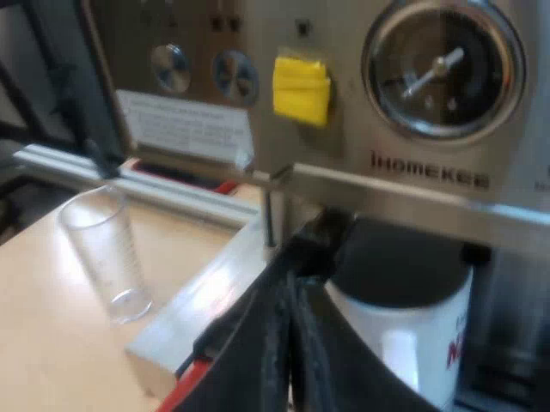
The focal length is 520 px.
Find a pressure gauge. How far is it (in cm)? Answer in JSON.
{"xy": [438, 69], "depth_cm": 15.0}
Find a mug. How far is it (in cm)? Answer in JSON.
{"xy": [404, 335], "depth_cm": 25.4}
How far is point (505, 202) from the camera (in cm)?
16.3
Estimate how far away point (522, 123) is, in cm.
14.8
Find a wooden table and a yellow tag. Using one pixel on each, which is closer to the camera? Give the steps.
Wooden table: at (51, 343), depth ≈ 47.3 cm
Yellow tag: at (302, 88), depth ≈ 17.1 cm
Depths: 17.1 < 47.3
Answer: yellow tag
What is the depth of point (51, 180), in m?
0.713
